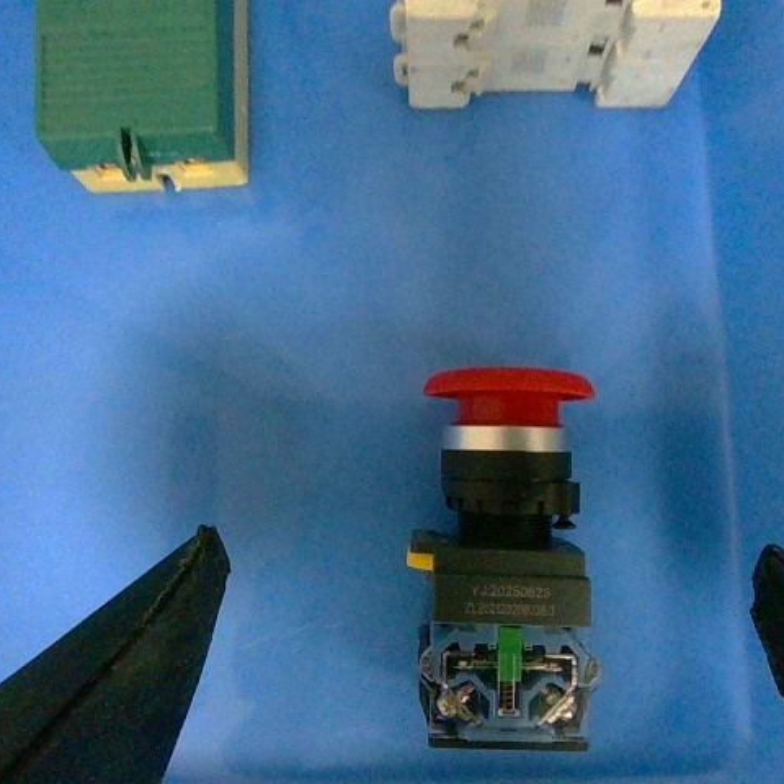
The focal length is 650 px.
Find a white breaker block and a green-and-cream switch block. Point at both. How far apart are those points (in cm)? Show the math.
White breaker block: pixel (552, 49), depth ≈ 16.2 cm
Green-and-cream switch block: pixel (142, 92), depth ≈ 15.2 cm
Offset in the image plane ≈ 10.0 cm
Depth offset = 16.2 − 15.2 = 1.0 cm
Distance = √(offset in the image plane² + depth offset²) = √(10.0² + 1.0²) = 10.0 cm
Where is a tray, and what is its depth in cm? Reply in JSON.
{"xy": [306, 407], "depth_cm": 17.0}
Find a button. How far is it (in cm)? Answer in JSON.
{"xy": [505, 574], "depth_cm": 12.8}
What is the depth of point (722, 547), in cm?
16.4
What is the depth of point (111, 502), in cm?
16.8
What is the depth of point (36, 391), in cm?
17.3
